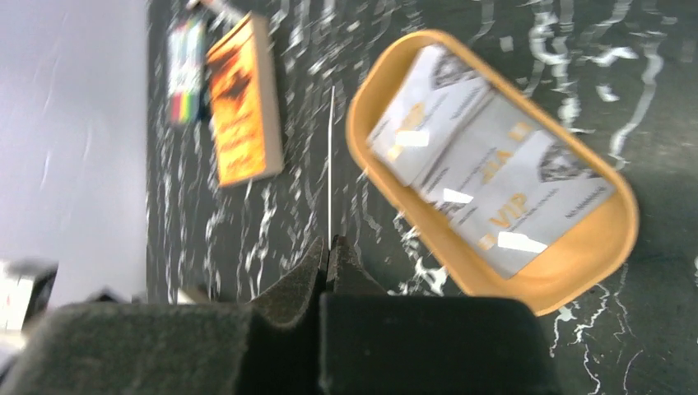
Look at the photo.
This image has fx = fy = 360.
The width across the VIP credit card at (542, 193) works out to 5 cm.
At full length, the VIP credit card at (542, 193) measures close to 8 cm.
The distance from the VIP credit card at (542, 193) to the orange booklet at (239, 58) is 35 cm.
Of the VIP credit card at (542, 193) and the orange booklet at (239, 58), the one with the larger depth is the orange booklet.
